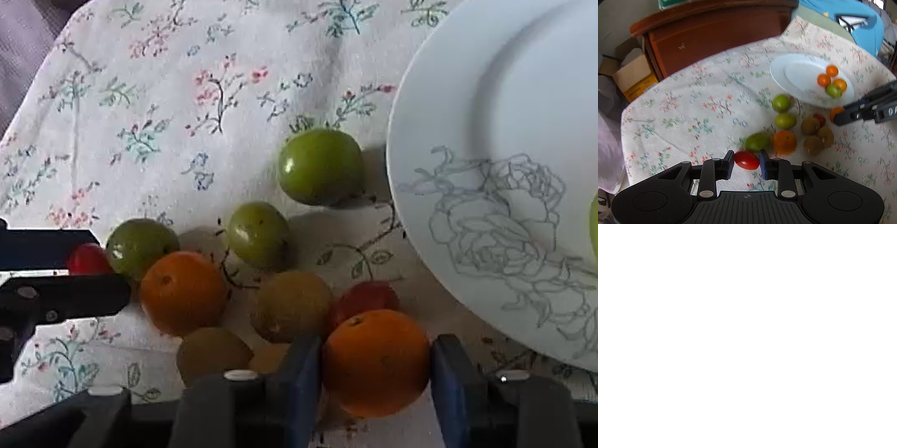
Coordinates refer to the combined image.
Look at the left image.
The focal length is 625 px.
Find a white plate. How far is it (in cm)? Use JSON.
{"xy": [515, 75], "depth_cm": 24.1}
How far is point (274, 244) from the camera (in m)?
0.223
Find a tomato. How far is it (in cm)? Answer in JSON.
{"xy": [87, 260], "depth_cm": 24.4}
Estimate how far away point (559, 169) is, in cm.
21.1
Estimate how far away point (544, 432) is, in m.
0.078
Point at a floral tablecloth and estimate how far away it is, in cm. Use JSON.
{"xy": [230, 58], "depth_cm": 33.4}
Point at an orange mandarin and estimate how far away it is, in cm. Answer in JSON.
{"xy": [375, 360], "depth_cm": 13.1}
